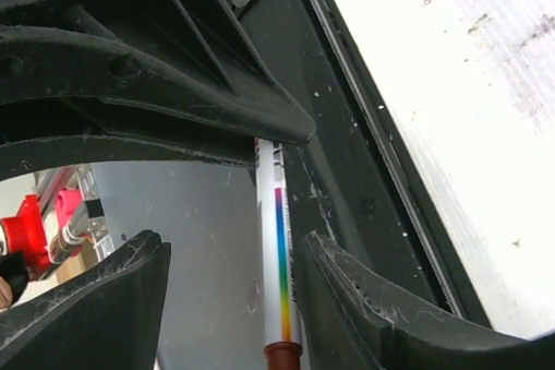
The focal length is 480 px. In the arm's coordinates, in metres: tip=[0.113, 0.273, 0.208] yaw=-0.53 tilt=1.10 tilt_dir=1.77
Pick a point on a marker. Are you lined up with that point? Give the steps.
Marker: at (280, 313)
Going straight down, the gripper lands at: (513, 183)
Error right in the image ~ 0.024 m (as if seen from straight overhead; perspective puts the point's pixel left of the landing spot)
Error up in the image ~ -0.016 m
Image right, in the arm's axes = (cos(yaw), sin(yaw)) = (cos(-0.53), sin(-0.53)) = (0.863, -0.506)
Image up, in the arm's axes = (-sin(yaw), cos(yaw)) = (0.506, 0.863)
Move = error right * image right + error up * image up = 0.024 * (0.863, -0.506) + (-0.016) * (0.506, 0.863) = (0.013, -0.026) m
Goal = tip + move = (0.113, 0.273) + (0.013, -0.026) = (0.126, 0.247) m
Length of the move = sqrt(0.013**2 + (-0.026)**2) = 0.029 m
Lined up (within 0.02 m)? 0.029 >= 0.02, so no
